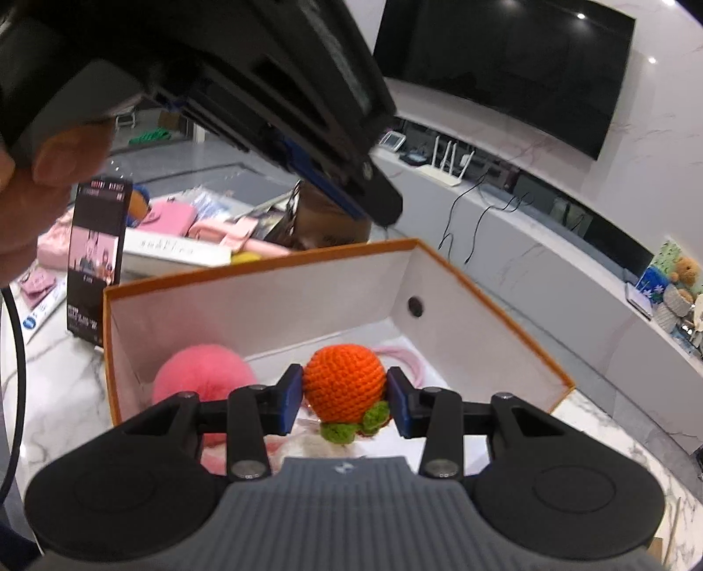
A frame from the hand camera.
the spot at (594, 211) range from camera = 1069 millimetres.
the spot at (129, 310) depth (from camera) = 205 millimetres.
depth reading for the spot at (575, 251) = 1118 millimetres.
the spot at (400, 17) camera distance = 1185 millimetres.
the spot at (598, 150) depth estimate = 886 millimetres.
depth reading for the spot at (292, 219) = 439 millimetres.
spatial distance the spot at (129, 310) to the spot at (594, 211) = 1531 millimetres.
